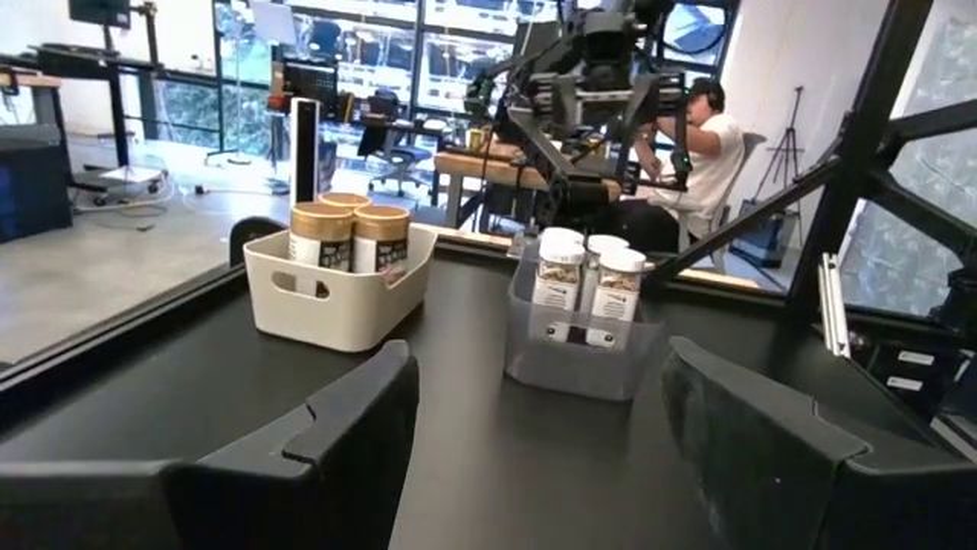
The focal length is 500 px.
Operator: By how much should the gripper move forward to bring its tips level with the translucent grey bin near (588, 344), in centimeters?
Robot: 29.0 cm
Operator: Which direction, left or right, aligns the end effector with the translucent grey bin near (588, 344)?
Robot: right
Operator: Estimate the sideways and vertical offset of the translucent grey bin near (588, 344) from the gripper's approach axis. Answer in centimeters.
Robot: right by 7.2 cm and down by 14.5 cm
